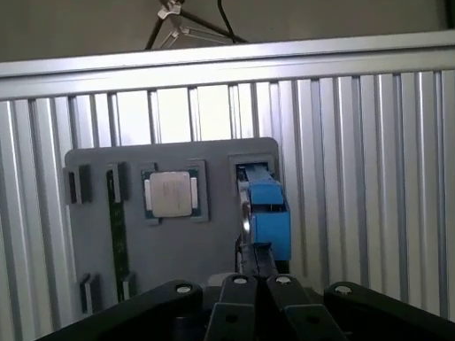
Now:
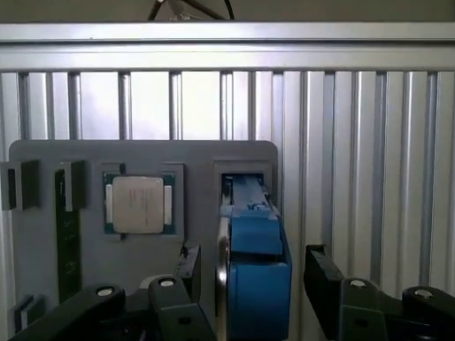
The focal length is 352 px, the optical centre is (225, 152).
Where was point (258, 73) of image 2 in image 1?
[258, 84]
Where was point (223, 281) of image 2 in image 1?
[247, 228]
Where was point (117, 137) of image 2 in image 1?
[149, 142]
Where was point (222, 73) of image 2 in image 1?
[229, 86]
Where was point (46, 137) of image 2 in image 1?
[92, 146]
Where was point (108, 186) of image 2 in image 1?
[146, 181]
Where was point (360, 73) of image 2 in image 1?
[340, 79]
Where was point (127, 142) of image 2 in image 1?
[157, 145]
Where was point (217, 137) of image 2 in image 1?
[229, 137]
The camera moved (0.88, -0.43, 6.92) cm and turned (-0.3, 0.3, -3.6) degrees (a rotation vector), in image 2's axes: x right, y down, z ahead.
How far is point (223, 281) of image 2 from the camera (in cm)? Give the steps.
Same point in image 1: (247, 228)
Lens distortion: small
Without the rotation = (247, 228) rotated by (0.3, -0.3, 3.6) degrees = (240, 227)
Disparity in y = 227 - 281 = -54 px
Pixels from centre = 227 - 152 = 75 px
Depth = (focal length · move down - pixels from centre · move ahead) / disparity = (352 · (-0.43) - 75 · 6.92) / (-54) = (-151.36 - 519) / (-54) = -670.36 / (-54) = 12.4 cm
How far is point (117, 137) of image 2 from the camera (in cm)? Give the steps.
Same point in image 1: (149, 142)
Lens distortion: small
Without the rotation = (149, 142) rotated by (0.3, -0.3, 3.6) degrees = (148, 135)
Disparity in x = 148 - 117 = 31 px
Pixels from centre = 148 - 225 = -77 px
Depth = (focal length · move right - pixels from centre · move ahead) / disparity = (352 · 0.88 - (-77) · 6.92) / 31 = (309.76 - (-532.84)) / 31 = 842.6 / 31 = 27.2 cm
